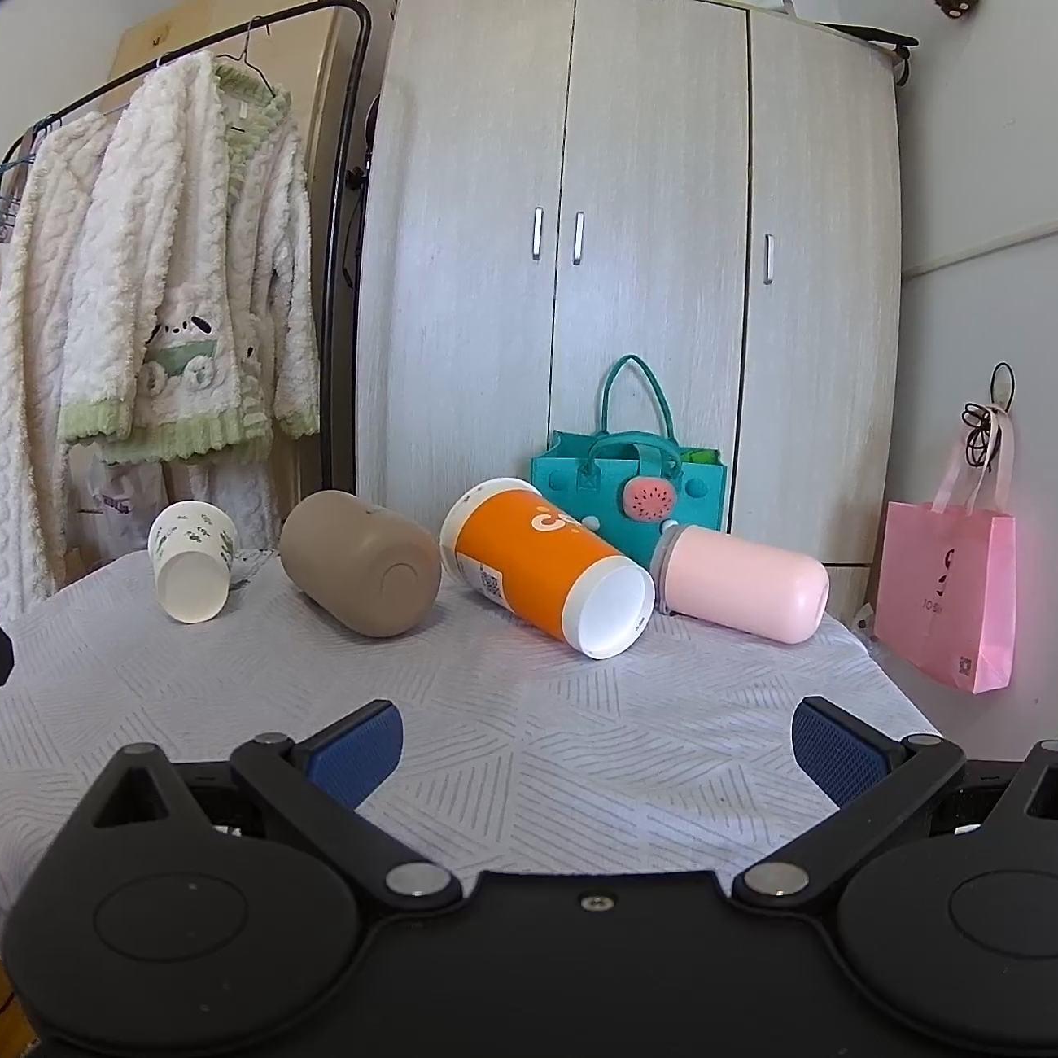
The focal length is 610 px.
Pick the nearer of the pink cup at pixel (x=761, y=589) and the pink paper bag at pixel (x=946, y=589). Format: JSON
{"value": "pink cup"}

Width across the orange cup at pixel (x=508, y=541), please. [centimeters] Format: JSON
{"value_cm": 6.7}

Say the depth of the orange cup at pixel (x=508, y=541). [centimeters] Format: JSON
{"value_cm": 37.1}

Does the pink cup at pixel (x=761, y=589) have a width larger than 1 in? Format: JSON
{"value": true}

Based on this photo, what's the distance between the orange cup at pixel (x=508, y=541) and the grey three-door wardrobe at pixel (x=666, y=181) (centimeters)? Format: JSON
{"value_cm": 92.1}

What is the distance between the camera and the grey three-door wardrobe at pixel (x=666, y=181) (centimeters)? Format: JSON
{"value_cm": 94.9}

